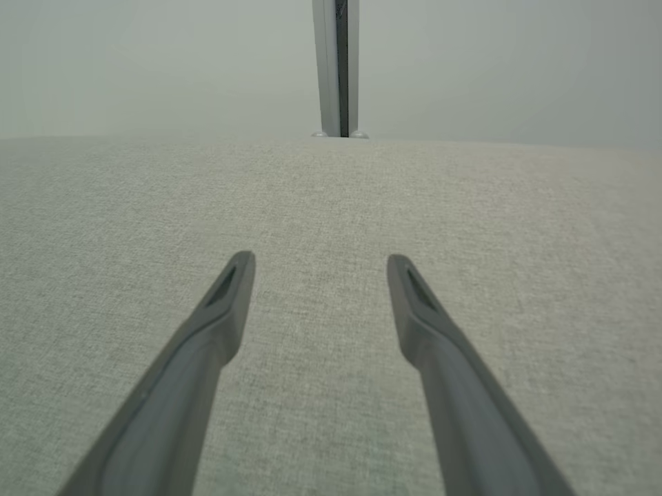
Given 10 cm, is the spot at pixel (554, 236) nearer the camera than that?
no
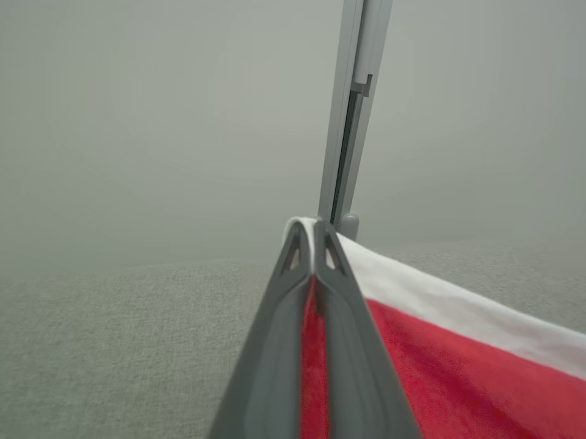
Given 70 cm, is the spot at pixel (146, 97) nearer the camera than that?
yes
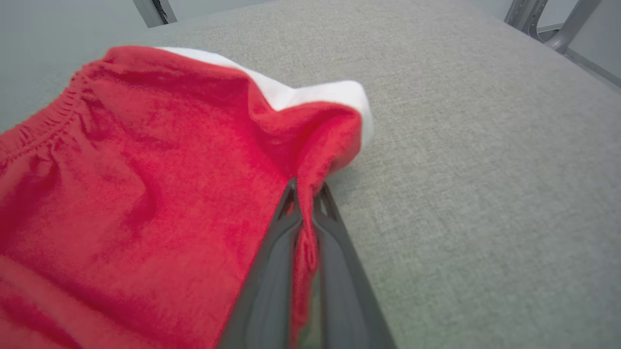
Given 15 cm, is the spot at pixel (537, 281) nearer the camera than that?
yes
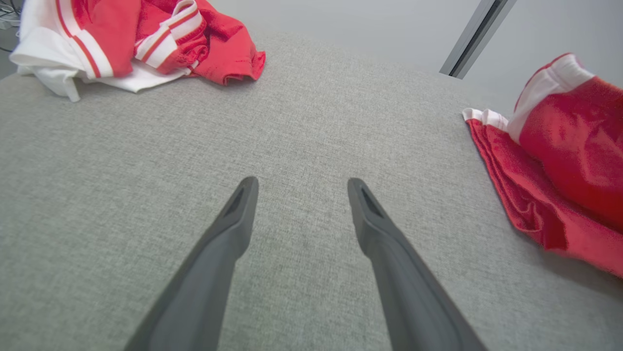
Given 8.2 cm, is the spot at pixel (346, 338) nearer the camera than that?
no
